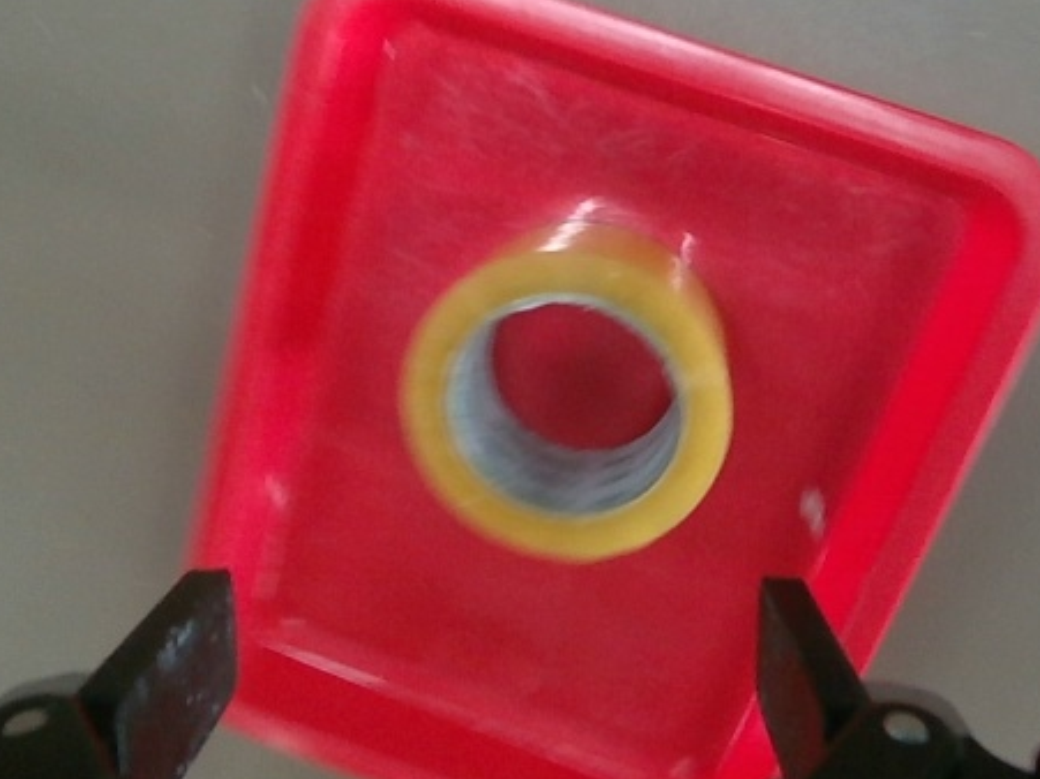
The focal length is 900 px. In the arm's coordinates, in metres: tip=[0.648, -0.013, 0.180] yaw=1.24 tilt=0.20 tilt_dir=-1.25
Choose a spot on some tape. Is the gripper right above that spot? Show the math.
Tape: pixel (545, 498)
Spot straight below the gripper: (608, 315)
Gap right in the image ≈ -0.019 m
Gap up in the image ≈ -0.059 m
Image right, in the arm's axes = (cos(yaw), sin(yaw)) = (cos(1.24), sin(1.24)) = (0.325, 0.946)
Image up, in the arm's axes = (-sin(yaw), cos(yaw)) = (-0.946, 0.325)
Move = gap right × image right + gap up × image up = -0.019 × (0.325, 0.946) + (-0.059) × (-0.946, 0.325) = (0.050, -0.037) m
New position = tip + move = (0.648, -0.013) + (0.050, -0.037) = (0.698, -0.050) m
Distance to move = √(0.050² + (-0.037)²) = 0.062 m
Lined up (within 0.02 m)? 0.062 ≥ 0.02, so no
